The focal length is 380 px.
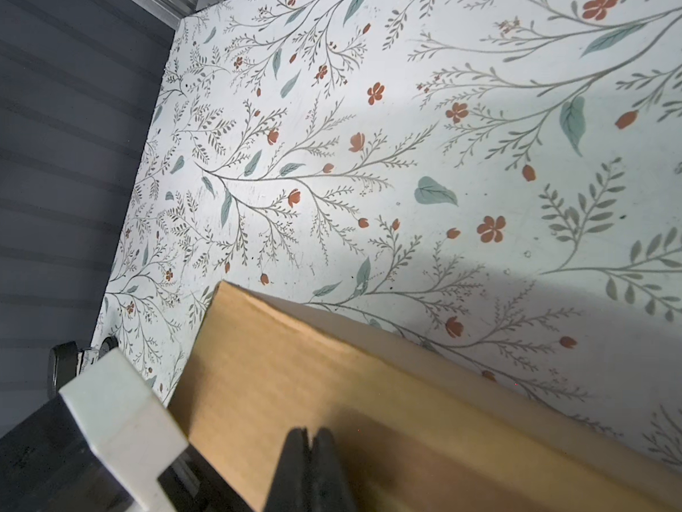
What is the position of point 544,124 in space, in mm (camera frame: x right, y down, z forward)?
(119, -73, 233)

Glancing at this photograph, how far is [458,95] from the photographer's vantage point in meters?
0.267

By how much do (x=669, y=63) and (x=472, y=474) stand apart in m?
0.228

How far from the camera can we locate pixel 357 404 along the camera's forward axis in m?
0.098

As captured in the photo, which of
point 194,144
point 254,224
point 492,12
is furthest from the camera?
point 194,144

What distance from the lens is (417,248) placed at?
268 millimetres

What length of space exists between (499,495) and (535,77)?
23.4 centimetres

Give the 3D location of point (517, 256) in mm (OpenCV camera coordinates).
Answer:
(101, -1, 232)

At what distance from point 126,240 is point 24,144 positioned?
167mm

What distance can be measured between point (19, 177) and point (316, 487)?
580mm

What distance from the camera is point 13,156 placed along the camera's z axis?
1.484 ft

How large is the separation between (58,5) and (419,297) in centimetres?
57.1

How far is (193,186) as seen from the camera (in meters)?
0.445

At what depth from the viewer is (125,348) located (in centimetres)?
47.5

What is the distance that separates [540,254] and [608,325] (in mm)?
44

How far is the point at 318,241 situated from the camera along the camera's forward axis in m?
0.320

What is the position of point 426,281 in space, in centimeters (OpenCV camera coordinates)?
(5.5, 1.5, 26.1)

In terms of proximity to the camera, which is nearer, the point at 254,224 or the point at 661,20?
the point at 661,20

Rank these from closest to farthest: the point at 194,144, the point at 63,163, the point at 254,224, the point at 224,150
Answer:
the point at 254,224, the point at 224,150, the point at 194,144, the point at 63,163

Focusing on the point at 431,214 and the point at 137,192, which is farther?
the point at 137,192

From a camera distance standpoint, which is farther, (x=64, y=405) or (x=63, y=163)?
(x=63, y=163)

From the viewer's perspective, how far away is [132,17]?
53.0 centimetres

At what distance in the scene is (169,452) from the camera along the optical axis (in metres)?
0.117
